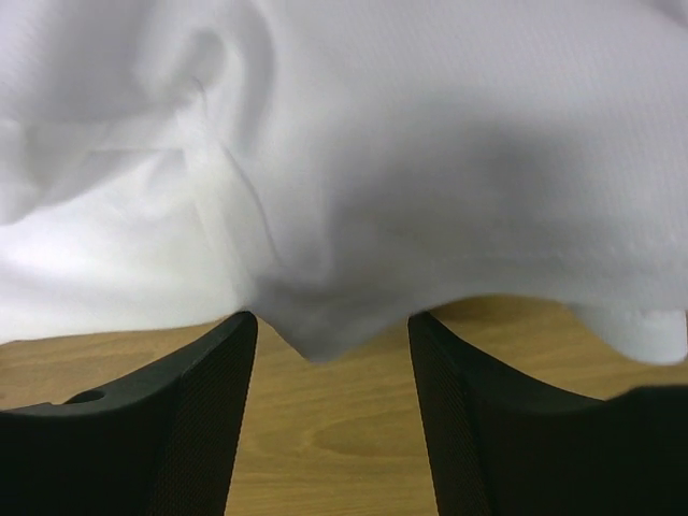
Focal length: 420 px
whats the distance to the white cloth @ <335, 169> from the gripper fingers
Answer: 6.0 centimetres in a straight line.
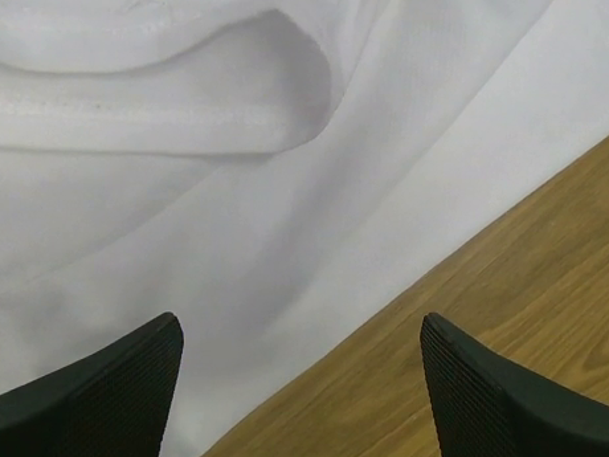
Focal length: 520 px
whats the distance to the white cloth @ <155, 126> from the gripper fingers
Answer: 8.5 centimetres in a straight line.
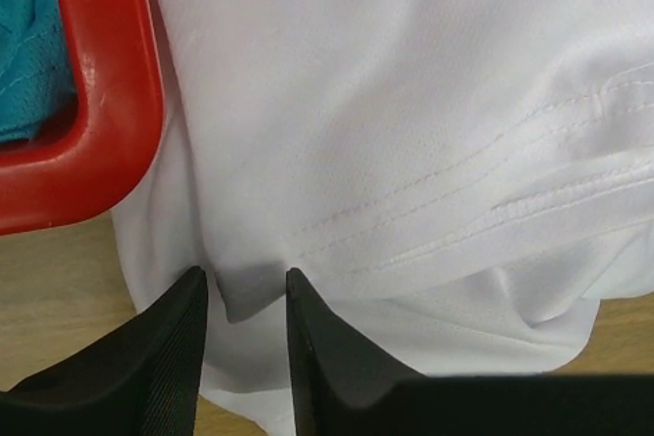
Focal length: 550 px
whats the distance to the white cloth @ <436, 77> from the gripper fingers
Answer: 7.6 centimetres in a straight line.
